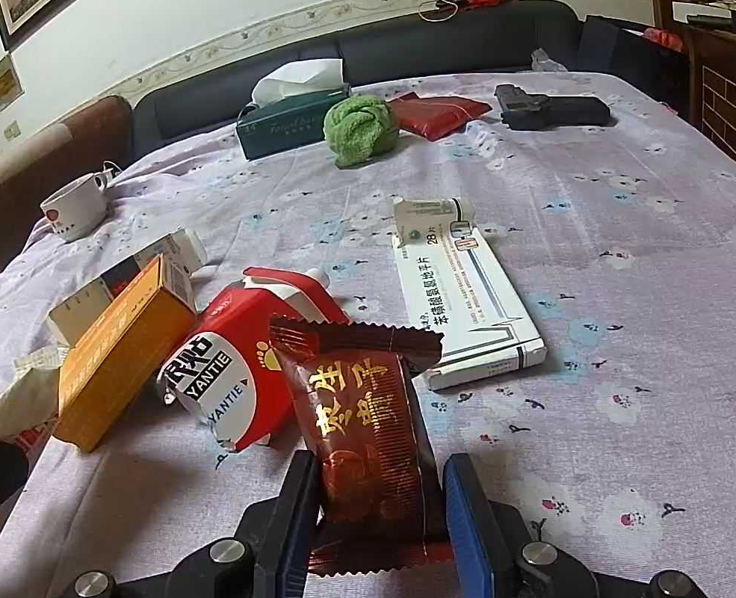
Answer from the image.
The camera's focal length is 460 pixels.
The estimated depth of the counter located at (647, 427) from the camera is fourteen centimetres.
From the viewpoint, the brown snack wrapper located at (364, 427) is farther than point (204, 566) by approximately four centimetres.
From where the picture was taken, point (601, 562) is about eleven centimetres away.
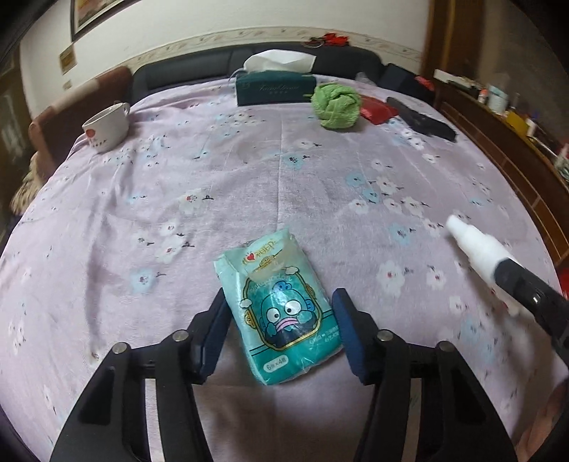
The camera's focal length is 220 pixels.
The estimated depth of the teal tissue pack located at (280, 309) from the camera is ten centimetres.
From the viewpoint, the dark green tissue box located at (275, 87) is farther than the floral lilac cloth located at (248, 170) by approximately eleven centimetres.
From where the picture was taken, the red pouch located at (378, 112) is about thirty-one centimetres away.
